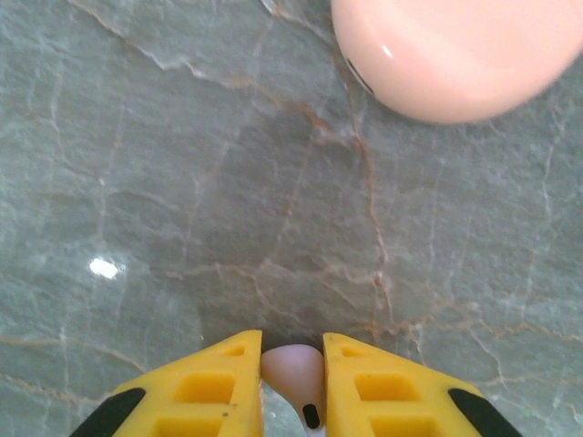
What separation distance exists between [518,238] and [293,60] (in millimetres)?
70

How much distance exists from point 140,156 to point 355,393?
71 millimetres

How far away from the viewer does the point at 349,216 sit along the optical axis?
0.088 m

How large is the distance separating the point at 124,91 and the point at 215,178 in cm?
2.9

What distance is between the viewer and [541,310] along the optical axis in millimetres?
91

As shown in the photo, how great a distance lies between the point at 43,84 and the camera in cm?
8.4

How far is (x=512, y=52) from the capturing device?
6.2cm

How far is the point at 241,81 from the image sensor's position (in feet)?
0.271

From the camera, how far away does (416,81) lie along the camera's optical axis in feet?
0.215

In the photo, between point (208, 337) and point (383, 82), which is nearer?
point (383, 82)

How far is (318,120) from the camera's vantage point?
0.275ft

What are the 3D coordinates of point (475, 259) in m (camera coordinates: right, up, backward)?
(0.045, -0.011, -0.089)

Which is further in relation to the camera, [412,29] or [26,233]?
[26,233]

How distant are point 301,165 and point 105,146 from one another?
0.048 metres

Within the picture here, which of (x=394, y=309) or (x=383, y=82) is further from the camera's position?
(x=394, y=309)

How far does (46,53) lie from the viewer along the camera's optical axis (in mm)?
82

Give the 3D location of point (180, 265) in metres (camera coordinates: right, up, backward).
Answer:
(-0.029, -0.013, -0.091)
